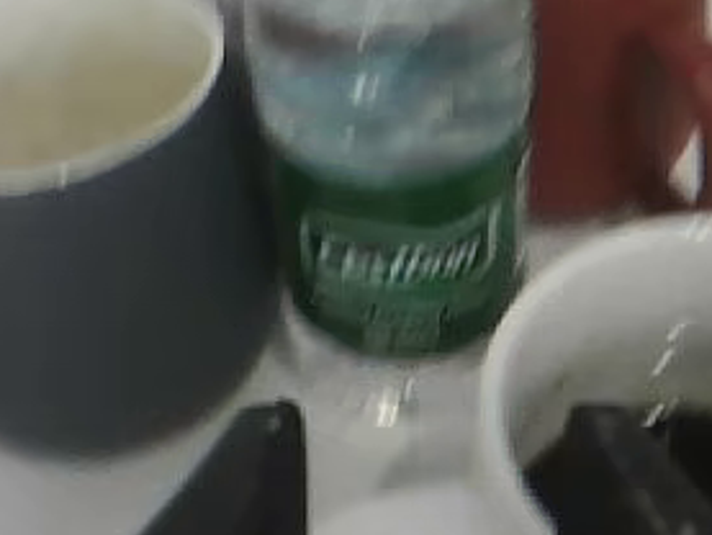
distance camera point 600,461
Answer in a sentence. Seen from the camera, point 600,461 lies at a depth of 104 millimetres.
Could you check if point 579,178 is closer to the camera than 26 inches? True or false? True
